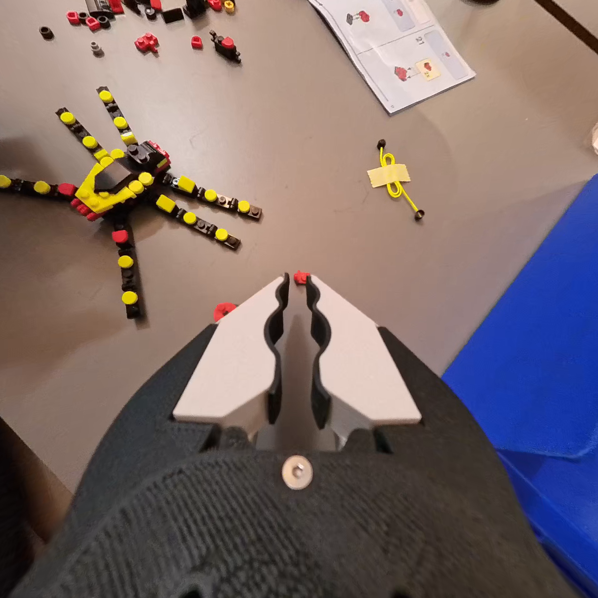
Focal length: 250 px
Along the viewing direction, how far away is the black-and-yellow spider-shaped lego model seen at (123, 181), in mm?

Approx. 154 millimeters

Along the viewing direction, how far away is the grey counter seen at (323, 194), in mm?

Approx. 195 millimeters

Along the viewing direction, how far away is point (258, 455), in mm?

Approx. 52 millimeters

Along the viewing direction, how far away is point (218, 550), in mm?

Approx. 41 millimeters

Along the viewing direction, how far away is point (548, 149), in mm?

Approx. 229 millimeters

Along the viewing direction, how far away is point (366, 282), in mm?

Approx. 185 millimeters

